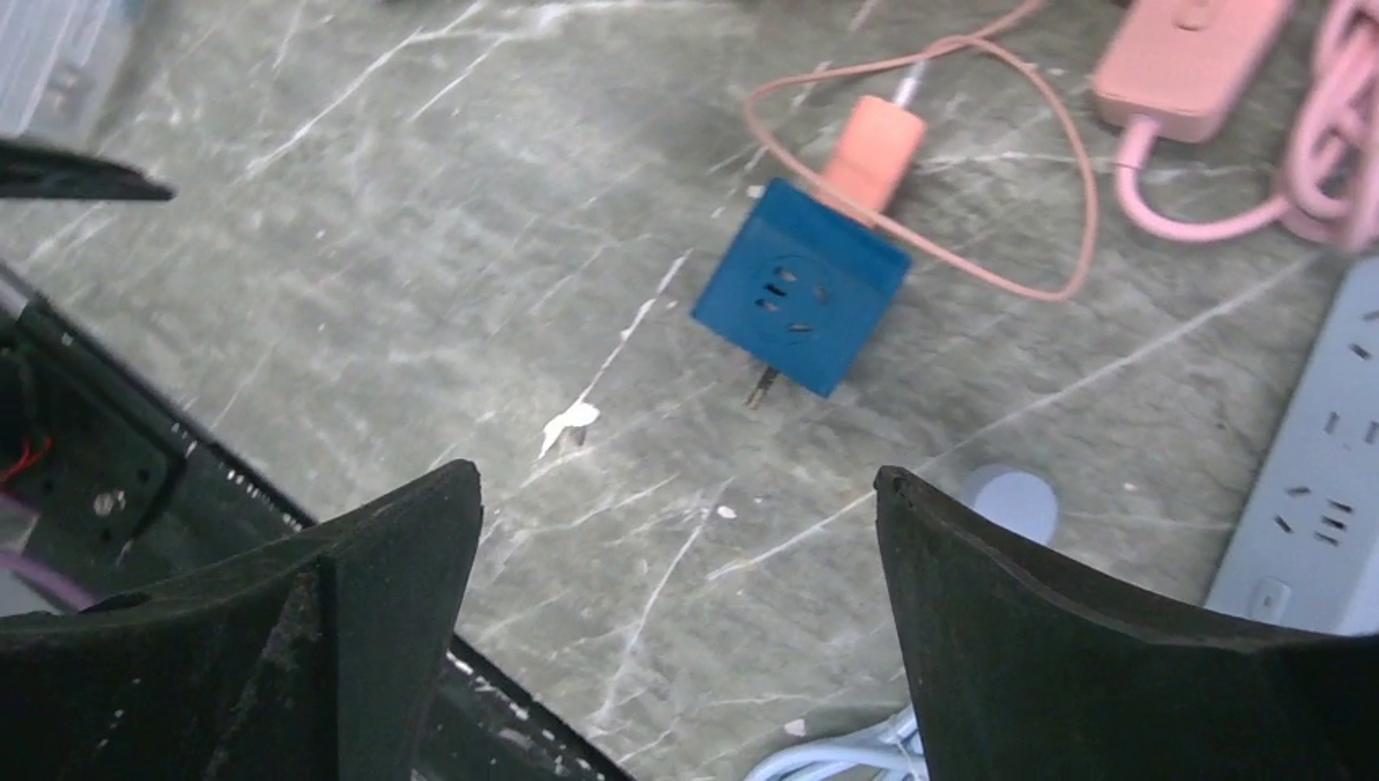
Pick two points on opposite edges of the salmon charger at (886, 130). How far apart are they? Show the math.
Actual size: about 2.7 cm
Edges: (850, 112), (919, 146)
Size in pixels = sqrt((919 - 850)^2 + (146 - 112)^2) = 77 px
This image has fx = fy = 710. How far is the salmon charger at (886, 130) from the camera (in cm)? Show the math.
Distance = focal length * actual size / size in pixels = 710 * 2.7 / 77 = 24.9 cm
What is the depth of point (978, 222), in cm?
29.5
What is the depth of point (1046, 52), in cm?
28.5
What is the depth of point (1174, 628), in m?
0.063
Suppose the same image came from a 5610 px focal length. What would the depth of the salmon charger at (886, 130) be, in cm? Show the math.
Distance = focal length * actual size / size in pixels = 5610 * 2.7 / 77 = 196.7 cm
